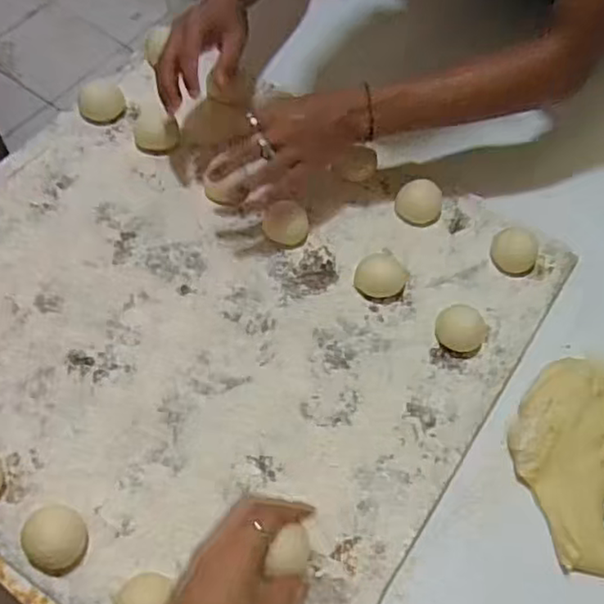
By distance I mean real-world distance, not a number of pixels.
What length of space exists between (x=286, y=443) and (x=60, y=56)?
6.468ft

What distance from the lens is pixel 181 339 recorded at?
25.57 inches

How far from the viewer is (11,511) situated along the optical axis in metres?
0.56

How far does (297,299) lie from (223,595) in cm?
32.2

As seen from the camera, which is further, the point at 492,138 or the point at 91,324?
the point at 492,138

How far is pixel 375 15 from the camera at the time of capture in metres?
0.90

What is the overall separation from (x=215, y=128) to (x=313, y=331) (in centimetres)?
28.3

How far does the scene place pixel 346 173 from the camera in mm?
762

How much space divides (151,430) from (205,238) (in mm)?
218

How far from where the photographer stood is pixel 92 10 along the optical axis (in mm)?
2299

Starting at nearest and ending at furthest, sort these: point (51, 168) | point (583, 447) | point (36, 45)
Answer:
point (583, 447), point (51, 168), point (36, 45)

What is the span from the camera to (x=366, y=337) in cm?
66.4

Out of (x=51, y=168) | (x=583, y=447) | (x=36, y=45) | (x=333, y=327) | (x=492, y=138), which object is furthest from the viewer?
(x=36, y=45)

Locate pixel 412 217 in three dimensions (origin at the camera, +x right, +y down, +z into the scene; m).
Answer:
(0.123, -0.094, 0.744)

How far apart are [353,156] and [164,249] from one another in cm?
23.7

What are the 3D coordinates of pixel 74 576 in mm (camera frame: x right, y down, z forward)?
(-186, 225, 535)

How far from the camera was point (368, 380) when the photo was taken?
63.9cm

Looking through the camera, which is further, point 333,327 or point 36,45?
point 36,45

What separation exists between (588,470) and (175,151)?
0.55 meters

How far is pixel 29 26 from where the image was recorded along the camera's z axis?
218.3 centimetres

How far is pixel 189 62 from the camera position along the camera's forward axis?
65.7cm

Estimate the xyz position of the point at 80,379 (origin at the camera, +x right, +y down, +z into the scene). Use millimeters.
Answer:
(-207, 72, 618)

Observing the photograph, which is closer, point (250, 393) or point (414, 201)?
point (250, 393)
